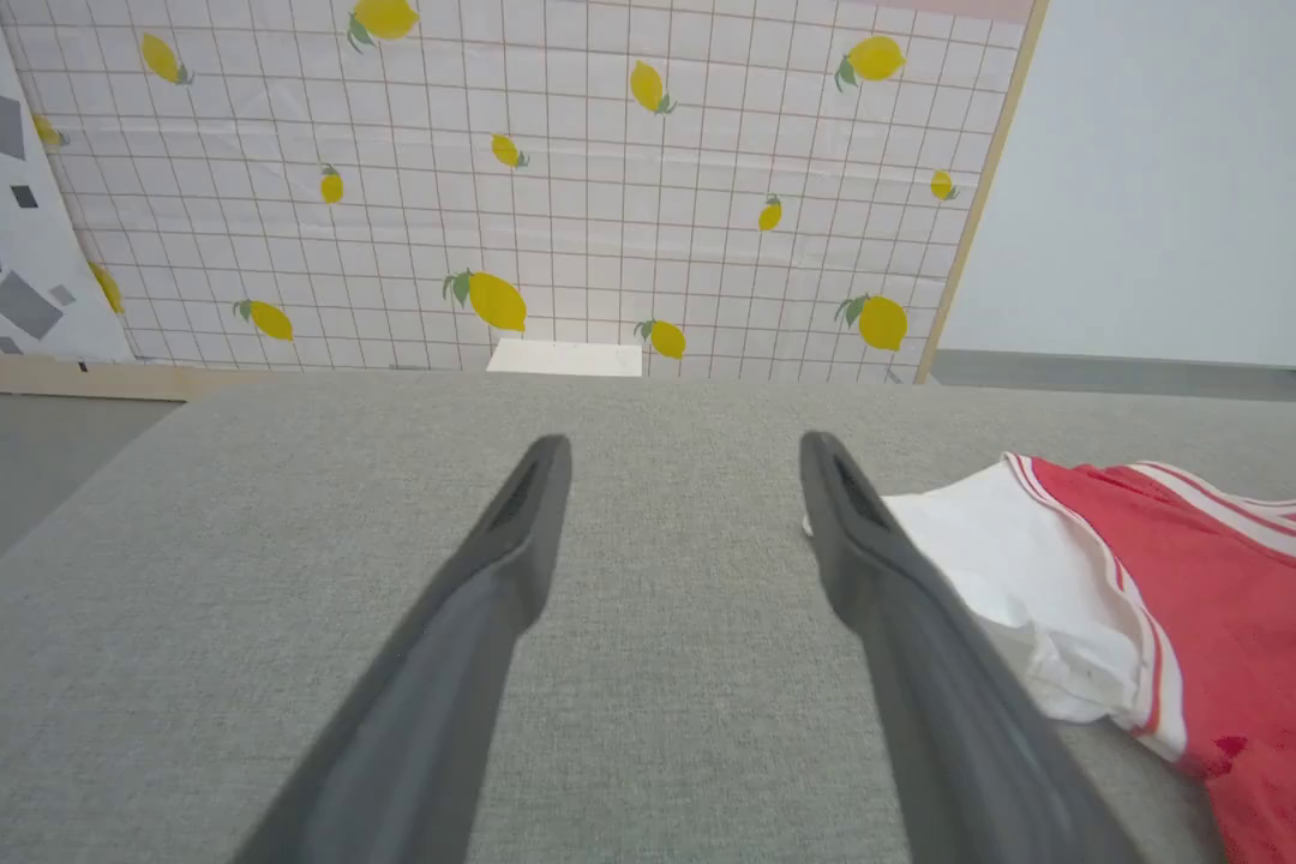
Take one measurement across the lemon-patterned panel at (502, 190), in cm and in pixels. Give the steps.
True size ≈ 125.1 cm
Edge pixels: (63, 190), (985, 190)
Size in the image = 985 − 63 = 922 px
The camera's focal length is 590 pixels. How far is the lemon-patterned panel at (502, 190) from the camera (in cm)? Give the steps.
Distance from the camera = focal length × true size ÷ size in the image = 590 × 125.1 ÷ 922 = 80.1 cm
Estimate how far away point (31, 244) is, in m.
0.775
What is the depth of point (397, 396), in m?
0.357
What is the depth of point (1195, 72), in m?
0.887
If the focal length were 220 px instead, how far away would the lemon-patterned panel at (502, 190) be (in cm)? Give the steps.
Distance from the camera = focal length × true size ÷ size in the image = 220 × 125.1 ÷ 922 = 29.9 cm
